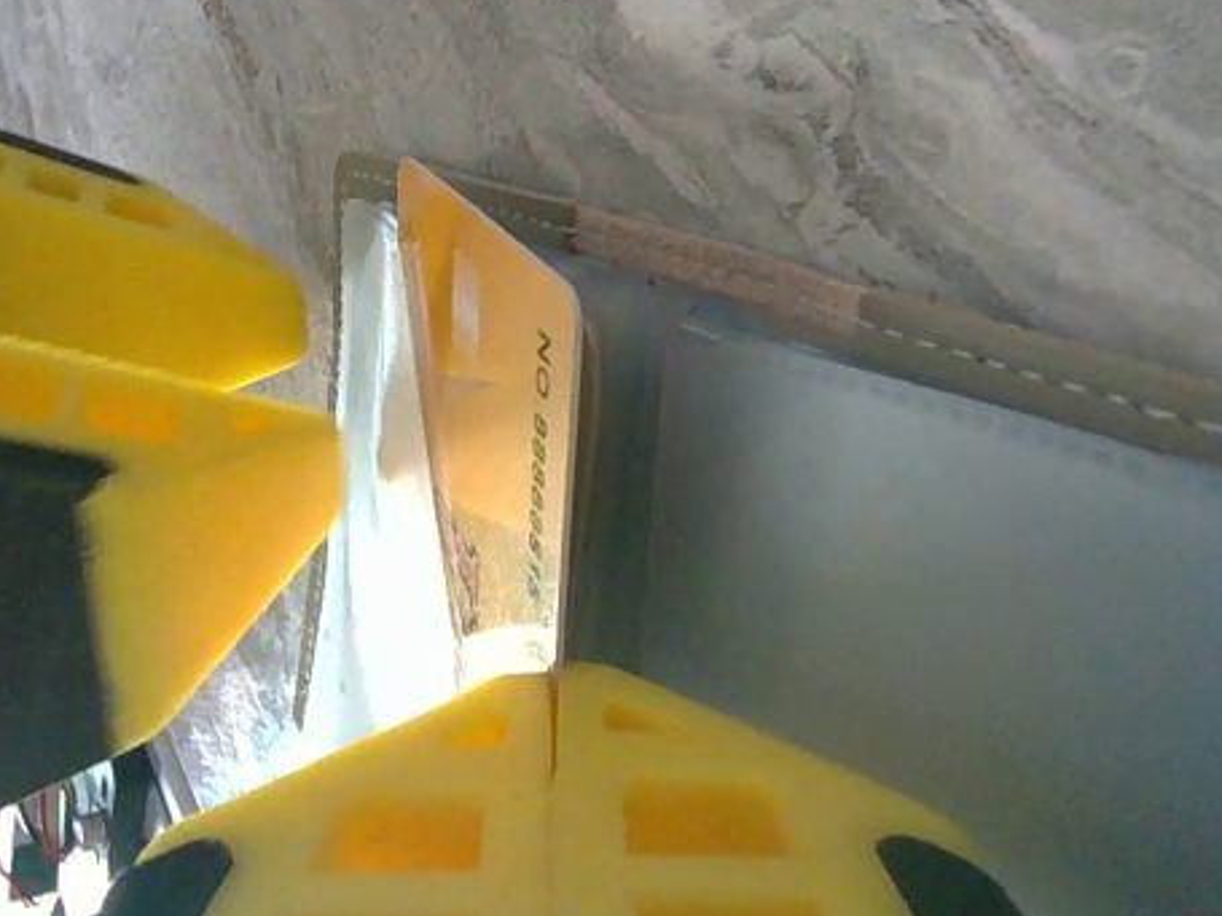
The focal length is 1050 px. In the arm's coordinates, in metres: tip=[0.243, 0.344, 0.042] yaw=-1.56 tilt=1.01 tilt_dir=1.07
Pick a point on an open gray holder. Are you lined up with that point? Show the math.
Open gray holder: at (941, 543)
Spot straight below the gripper: (724, 674)
Offset right in the image ≈ 0.025 m
Offset up in the image ≈ 0.017 m
Image right, in the arm's axes = (cos(yaw), sin(yaw)) = (cos(-1.56), sin(-1.56)) = (0.011, -1.000)
Image up, in the arm's axes = (-sin(yaw), cos(yaw)) = (1.000, 0.011)
Move = offset right * image right + offset up * image up = 0.025 * (0.011, -1.000) + 0.017 * (1.000, 0.011) = (0.017, -0.025) m
Target = tip + move = (0.243, 0.344) + (0.017, -0.025) = (0.260, 0.319) m
Length of the move = sqrt(0.017^2 + (-0.025)^2) = 0.030 m
Lined up (within 0.02 m)? 0.030 >= 0.02, so no
